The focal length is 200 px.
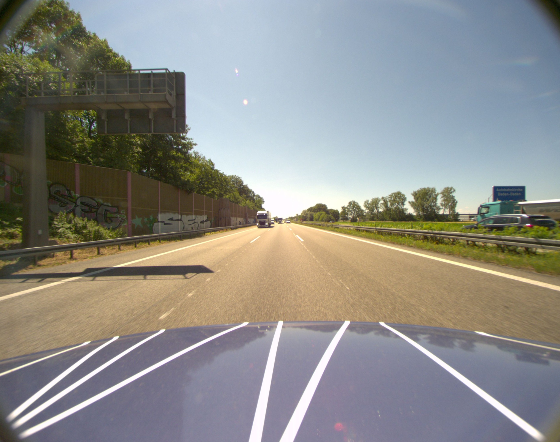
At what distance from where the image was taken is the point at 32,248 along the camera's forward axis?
28.5 feet

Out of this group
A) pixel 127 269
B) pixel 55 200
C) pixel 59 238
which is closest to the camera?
pixel 127 269

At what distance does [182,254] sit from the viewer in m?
10.6

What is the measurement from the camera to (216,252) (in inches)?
423

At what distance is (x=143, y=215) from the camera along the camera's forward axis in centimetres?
1828

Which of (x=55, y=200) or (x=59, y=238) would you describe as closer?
(x=59, y=238)

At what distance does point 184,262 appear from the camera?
8.17m

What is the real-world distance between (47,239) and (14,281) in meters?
4.12

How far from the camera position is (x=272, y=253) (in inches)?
394

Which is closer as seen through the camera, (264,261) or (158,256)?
(264,261)

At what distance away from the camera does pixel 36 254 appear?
7.68 meters

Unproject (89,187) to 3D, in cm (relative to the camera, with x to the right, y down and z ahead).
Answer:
(-1440, -269, 1478)

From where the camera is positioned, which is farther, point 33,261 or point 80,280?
point 33,261

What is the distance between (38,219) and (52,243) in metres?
2.07

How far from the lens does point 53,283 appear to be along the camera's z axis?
5.87m

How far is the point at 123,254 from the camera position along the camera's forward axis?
435 inches

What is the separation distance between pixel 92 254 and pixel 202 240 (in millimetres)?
8190

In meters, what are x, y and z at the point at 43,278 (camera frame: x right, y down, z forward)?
(-7.86, 1.83, 6.52)

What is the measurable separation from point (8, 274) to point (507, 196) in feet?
143

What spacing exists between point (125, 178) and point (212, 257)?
43.0 feet

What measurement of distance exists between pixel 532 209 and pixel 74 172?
35196 mm

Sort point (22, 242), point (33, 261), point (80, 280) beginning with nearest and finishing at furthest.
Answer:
point (80, 280) → point (33, 261) → point (22, 242)

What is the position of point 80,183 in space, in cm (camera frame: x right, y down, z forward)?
(-1476, -293, 1443)
